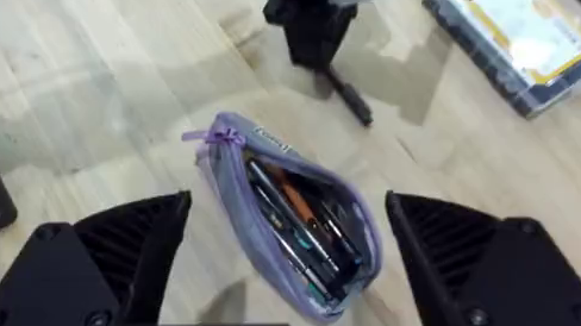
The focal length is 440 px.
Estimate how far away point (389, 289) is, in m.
0.435
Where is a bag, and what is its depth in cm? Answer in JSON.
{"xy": [297, 223], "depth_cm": 42.1}
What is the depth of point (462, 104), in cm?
50.5
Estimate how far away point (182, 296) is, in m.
0.424
